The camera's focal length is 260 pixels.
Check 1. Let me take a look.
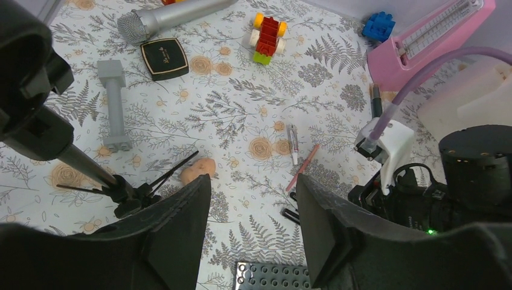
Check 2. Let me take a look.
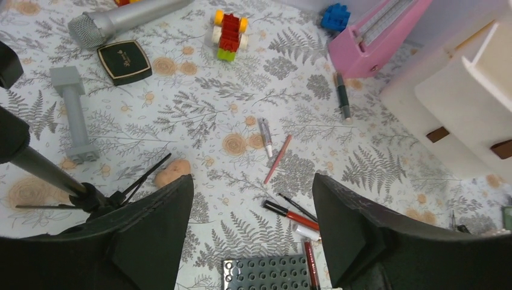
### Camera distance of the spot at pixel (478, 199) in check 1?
8.5 inches

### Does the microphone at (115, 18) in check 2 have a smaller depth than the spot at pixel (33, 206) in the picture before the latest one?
no

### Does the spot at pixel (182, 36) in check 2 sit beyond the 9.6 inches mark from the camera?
yes

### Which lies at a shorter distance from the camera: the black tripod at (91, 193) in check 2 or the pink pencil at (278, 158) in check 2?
the black tripod

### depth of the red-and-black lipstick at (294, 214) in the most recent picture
16.0 inches

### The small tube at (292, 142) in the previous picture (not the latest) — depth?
17.5 inches

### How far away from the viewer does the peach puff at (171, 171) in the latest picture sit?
13.9 inches

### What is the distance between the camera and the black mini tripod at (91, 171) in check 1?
6.5 inches

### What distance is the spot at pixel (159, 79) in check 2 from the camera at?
17.1 inches

